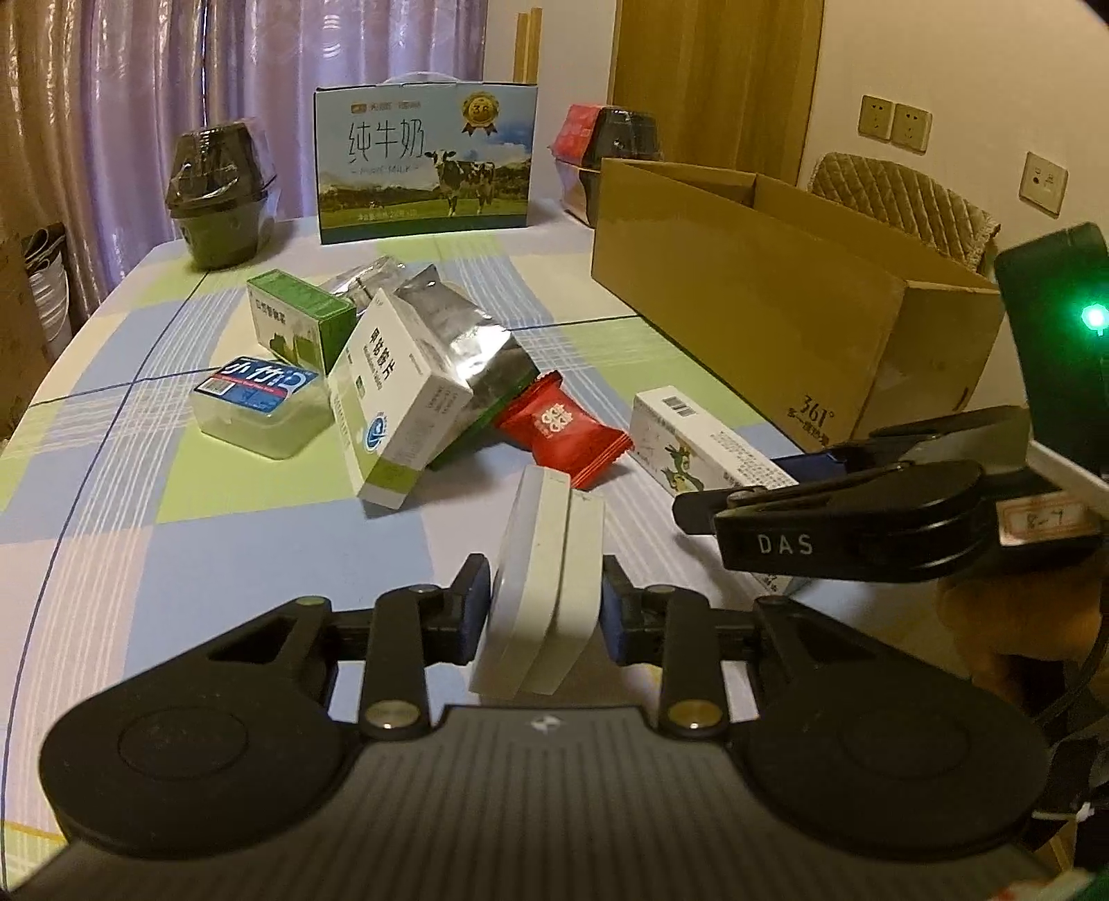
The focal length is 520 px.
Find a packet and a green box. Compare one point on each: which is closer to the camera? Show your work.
Packet: at (563, 439), depth ≈ 26.8 cm
Green box: at (302, 324), depth ≈ 30.9 cm
Compare the depths: 26.8 < 30.9
Closer to the camera: packet
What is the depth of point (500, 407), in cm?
28.7
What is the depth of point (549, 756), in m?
0.05
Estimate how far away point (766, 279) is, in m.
0.30
